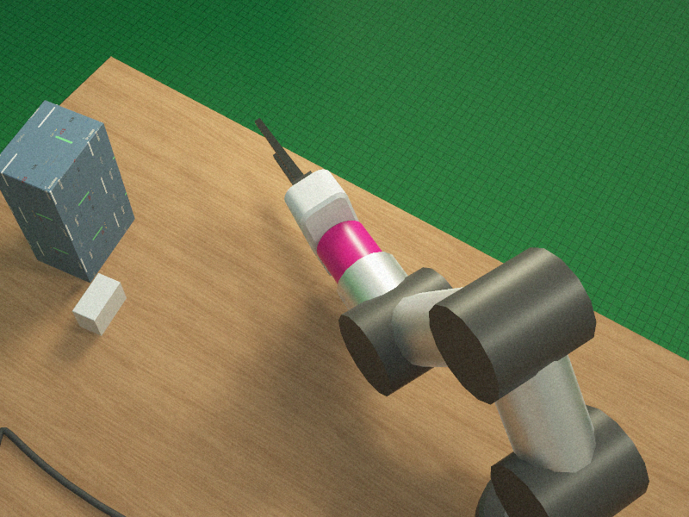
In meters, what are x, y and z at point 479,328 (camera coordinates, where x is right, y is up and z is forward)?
(0.092, -0.048, 0.617)

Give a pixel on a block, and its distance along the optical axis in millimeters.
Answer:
[99, 304], 908 millimeters

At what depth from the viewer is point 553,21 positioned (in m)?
2.180

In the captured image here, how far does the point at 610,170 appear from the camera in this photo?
6.406ft

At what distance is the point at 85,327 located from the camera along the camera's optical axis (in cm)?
92.8

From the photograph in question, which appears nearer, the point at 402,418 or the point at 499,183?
the point at 402,418

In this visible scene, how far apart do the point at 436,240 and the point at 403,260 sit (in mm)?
45

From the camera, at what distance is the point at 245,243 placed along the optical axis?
98.8 centimetres

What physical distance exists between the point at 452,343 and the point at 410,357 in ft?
0.340

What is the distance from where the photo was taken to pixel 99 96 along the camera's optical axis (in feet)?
3.587

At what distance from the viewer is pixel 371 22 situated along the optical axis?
2.169 meters

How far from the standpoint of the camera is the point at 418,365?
777 millimetres

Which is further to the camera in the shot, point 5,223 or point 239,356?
point 5,223

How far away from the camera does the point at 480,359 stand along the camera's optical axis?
62.7 centimetres

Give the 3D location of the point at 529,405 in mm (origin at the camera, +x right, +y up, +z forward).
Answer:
(133, -106, 653)

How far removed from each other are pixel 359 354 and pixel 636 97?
1482 mm

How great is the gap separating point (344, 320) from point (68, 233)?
0.289m

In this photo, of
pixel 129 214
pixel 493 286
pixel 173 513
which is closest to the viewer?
pixel 493 286
